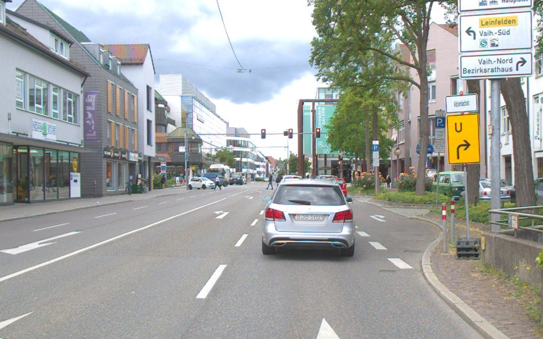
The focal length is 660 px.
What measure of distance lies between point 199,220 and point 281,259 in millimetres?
10049

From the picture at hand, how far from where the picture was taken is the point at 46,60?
3789 centimetres

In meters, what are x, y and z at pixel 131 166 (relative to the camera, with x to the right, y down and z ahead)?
(-12.35, -0.27, 58.85)

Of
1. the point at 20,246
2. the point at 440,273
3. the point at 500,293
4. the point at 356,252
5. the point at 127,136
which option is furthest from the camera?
the point at 127,136

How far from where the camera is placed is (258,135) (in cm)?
7394

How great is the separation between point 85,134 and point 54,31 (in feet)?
35.2

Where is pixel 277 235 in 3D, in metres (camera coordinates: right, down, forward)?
(0.12, 1.15, 11.94)

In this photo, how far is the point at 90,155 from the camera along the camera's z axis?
159 feet

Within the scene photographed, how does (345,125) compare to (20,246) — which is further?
(345,125)

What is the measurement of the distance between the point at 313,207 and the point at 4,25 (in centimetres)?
2613

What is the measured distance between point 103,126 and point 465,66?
38.8 m

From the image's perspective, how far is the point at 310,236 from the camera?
38.8ft

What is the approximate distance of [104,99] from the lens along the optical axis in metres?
49.0

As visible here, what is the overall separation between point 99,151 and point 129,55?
719 inches

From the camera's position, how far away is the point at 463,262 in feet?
38.2

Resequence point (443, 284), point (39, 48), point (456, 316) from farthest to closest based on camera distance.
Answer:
point (39, 48) → point (443, 284) → point (456, 316)

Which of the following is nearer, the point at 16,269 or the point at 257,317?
the point at 257,317

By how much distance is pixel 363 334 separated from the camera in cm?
655

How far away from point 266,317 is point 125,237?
9.31 meters

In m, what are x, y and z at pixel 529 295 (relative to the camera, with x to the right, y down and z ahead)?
(3.14, 1.46, 7.81)

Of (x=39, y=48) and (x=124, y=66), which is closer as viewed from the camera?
(x=39, y=48)

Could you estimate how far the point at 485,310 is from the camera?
736 cm

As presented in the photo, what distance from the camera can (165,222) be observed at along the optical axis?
21242mm
